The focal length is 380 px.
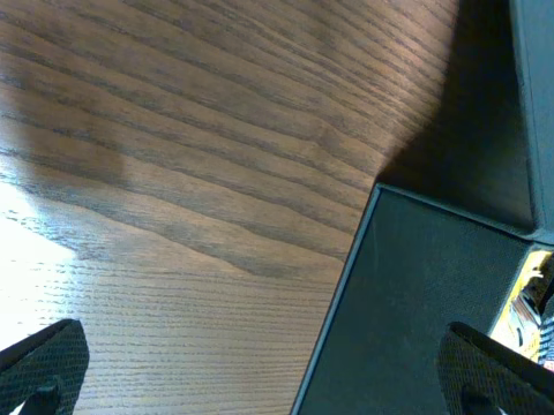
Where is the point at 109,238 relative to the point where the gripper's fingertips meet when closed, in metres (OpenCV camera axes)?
(-0.063, -0.022, 0.053)

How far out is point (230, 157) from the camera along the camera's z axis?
16.1cm

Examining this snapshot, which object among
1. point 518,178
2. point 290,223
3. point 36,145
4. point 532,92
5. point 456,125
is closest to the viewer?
point 36,145

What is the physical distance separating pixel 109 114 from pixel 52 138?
0.069ft

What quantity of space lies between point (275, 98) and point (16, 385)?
5.25 inches

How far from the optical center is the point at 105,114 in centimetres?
13.4

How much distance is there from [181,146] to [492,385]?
0.413ft

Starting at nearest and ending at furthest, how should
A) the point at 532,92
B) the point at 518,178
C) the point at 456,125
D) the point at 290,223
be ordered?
the point at 532,92
the point at 290,223
the point at 456,125
the point at 518,178

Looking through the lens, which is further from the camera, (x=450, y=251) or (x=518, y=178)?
(x=518, y=178)

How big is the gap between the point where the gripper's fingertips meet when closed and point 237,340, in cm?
10.8

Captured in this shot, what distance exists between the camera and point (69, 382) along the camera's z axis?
0.287 ft

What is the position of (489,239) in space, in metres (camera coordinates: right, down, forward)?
(0.083, 0.012, 0.148)

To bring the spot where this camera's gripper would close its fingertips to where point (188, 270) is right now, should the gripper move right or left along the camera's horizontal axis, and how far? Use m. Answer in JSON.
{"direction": "left", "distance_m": 0.036}

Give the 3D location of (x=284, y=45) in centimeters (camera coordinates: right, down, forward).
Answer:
(0.3, -6.8, 15.7)

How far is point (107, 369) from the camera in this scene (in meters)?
0.166

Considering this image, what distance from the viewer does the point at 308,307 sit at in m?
0.212

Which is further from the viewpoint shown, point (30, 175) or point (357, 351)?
point (357, 351)

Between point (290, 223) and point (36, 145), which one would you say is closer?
point (36, 145)

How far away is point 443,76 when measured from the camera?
0.667ft

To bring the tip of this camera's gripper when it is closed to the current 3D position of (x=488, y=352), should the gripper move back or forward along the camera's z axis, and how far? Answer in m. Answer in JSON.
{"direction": "back", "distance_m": 0.017}

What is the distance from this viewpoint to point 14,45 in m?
0.115

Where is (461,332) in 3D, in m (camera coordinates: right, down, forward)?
(0.043, 0.029, 0.088)

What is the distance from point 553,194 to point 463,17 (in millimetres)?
108

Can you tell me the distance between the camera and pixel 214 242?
17.1 cm

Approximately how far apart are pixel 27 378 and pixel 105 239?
0.082 metres

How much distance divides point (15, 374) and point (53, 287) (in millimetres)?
85

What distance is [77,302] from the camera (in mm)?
150
